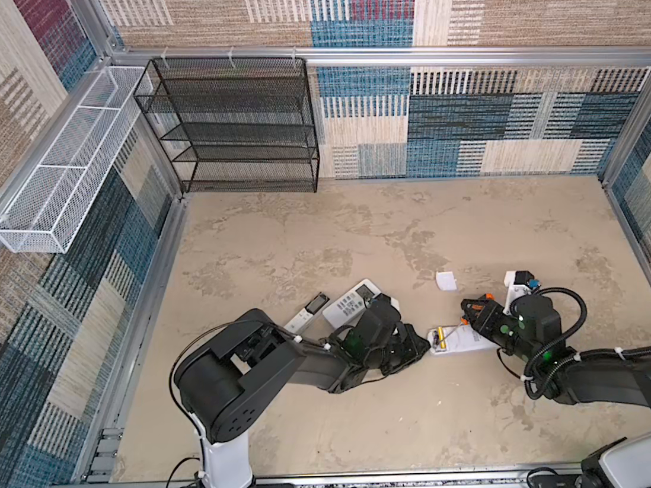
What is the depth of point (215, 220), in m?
1.15
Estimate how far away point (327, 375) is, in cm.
64.6
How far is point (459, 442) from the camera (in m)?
0.82
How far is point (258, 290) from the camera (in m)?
1.03
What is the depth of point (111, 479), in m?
0.78
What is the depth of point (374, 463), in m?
0.80
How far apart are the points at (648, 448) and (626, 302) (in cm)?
50.8
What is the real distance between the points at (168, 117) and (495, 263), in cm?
87.0
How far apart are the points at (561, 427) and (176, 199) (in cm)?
109.5
